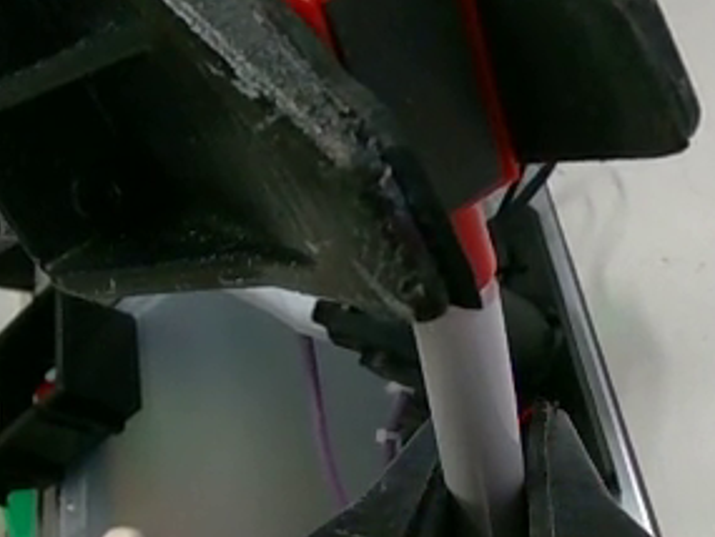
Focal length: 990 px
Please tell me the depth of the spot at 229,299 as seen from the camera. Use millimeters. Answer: Approx. 834 millimeters.
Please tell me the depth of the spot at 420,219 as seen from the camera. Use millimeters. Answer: Approx. 63 millimeters.
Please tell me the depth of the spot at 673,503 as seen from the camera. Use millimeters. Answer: Approx. 474 millimeters.
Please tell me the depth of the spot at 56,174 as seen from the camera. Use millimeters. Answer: Approx. 125 millimeters.
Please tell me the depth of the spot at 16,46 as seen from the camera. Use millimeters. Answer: Approx. 123 millimeters.
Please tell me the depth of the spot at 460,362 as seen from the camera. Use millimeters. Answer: Approx. 99 millimeters.
